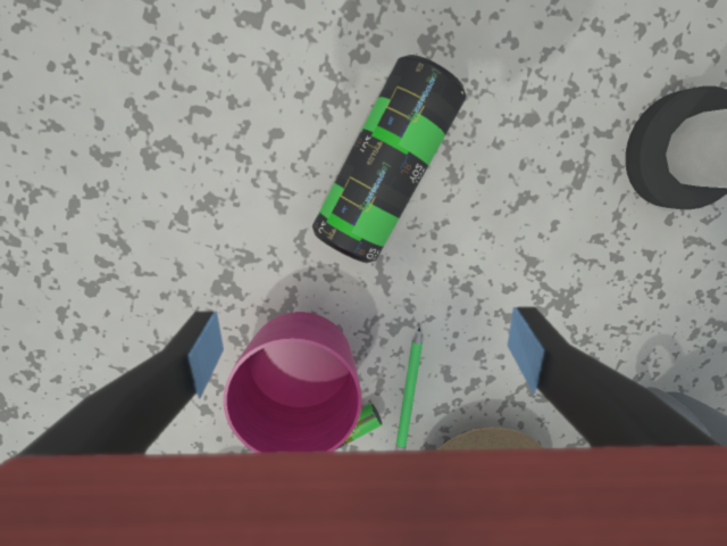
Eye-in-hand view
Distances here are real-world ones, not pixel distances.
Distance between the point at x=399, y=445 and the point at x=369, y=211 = 216 mm
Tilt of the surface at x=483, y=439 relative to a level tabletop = 0 deg
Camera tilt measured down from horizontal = 76 deg
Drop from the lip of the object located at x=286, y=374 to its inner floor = 62 mm
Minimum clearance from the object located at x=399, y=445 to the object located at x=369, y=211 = 76 mm
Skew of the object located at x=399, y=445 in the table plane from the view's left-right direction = 83 deg
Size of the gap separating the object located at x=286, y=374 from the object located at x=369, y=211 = 59 mm
